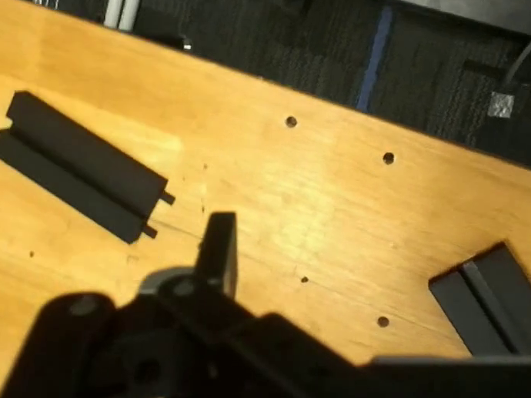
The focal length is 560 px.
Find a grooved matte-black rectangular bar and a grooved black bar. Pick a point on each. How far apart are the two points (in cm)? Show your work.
Grooved matte-black rectangular bar: pixel (484, 292), depth ≈ 39.9 cm
Grooved black bar: pixel (128, 183), depth ≈ 47.7 cm
Offset in the image plane ≈ 28.2 cm
Depth offset = 47.7 - 39.9 = 7.8 cm
Straight-line distance = sqrt(offset in the image plane^2 + depth offset^2) = sqrt(28.2^2 + 7.8^2) = 29.3 cm
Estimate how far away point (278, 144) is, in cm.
44.8
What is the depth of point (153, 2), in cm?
137.9
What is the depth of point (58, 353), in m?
0.094
